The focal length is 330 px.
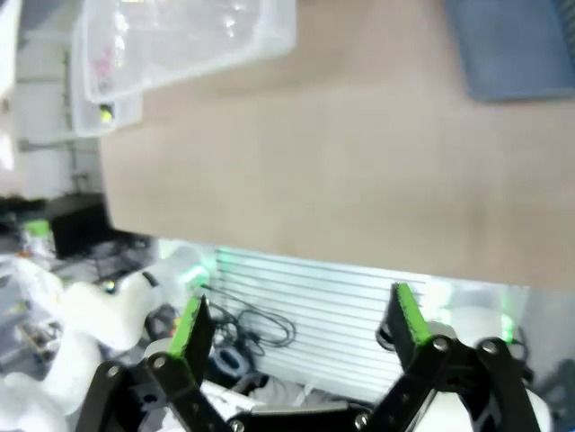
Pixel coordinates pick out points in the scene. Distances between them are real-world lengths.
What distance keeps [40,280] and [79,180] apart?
3.938ft

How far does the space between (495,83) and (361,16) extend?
24.1 cm

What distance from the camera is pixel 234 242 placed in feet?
2.300

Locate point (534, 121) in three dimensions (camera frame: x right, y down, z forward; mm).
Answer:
(379, -157, 381)

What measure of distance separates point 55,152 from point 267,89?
288.0cm

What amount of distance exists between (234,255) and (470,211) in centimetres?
62.8

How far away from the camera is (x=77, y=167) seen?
251.5 cm

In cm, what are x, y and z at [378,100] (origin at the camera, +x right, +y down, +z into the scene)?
(14.7, -19.9, 48.8)

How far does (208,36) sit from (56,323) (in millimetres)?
2012

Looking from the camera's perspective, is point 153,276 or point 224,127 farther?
point 153,276

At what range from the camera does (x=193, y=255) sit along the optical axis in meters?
0.960

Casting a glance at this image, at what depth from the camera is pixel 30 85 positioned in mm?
2145

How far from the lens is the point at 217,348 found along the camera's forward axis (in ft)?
3.315

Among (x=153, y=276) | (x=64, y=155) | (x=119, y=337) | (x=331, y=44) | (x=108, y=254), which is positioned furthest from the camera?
(x=64, y=155)

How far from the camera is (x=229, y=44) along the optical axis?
573 mm

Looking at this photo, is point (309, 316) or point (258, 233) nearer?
point (258, 233)

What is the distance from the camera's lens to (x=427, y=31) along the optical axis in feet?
1.369

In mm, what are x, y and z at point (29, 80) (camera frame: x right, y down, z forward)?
(-2416, -1333, 2129)

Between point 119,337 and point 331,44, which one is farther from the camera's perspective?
point 119,337

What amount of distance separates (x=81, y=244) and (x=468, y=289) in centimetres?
205.1

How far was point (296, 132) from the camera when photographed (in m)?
0.568

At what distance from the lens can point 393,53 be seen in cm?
45.3

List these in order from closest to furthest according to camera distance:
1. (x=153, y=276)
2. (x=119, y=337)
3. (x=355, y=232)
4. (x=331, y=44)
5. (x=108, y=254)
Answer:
(x=331, y=44), (x=355, y=232), (x=119, y=337), (x=153, y=276), (x=108, y=254)
